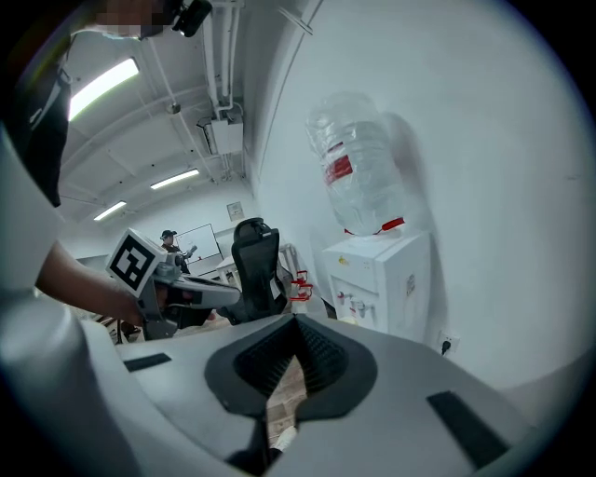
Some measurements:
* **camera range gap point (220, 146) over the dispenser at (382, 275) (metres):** 1.8
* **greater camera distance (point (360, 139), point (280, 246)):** point (280, 246)
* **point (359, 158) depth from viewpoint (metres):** 0.3
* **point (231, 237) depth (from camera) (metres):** 3.7
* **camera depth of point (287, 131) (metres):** 1.1
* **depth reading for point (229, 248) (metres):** 3.7
